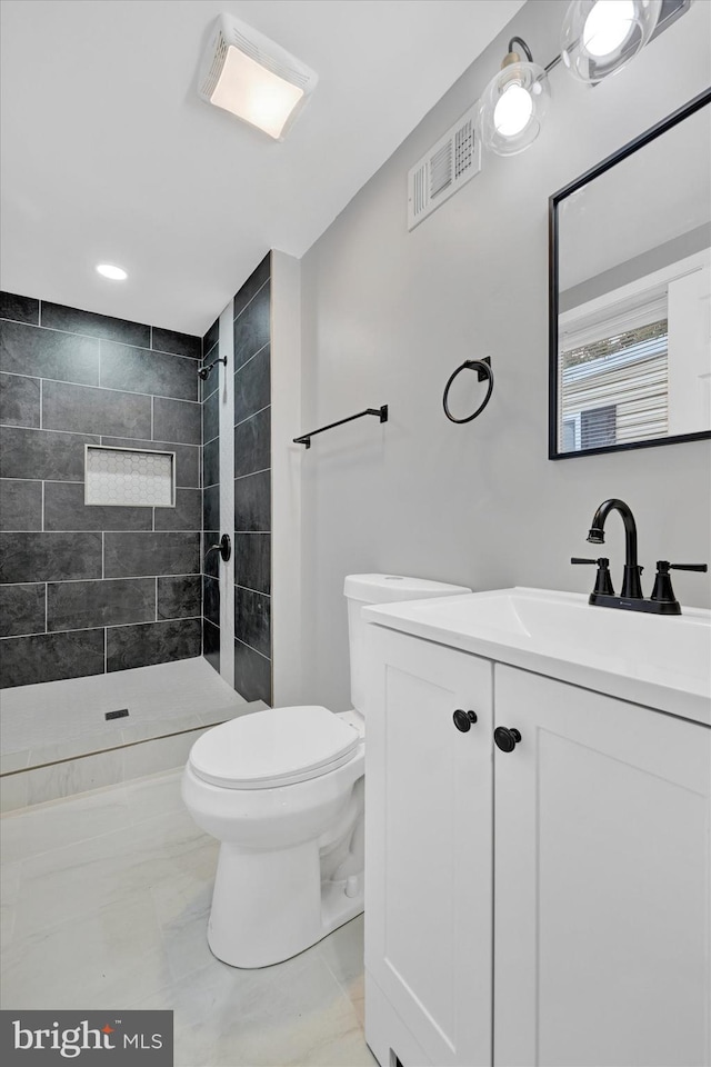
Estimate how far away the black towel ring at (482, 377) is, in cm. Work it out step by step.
Endpoints: (468, 359), (468, 423)
Actual span ≈ 17.0 cm
Apparent span = 423 - 359 = 64 px
Focal length ≈ 470 px
Depth = focal length × actual span / apparent span = 470 × 17.0 / 64 = 124.8 cm
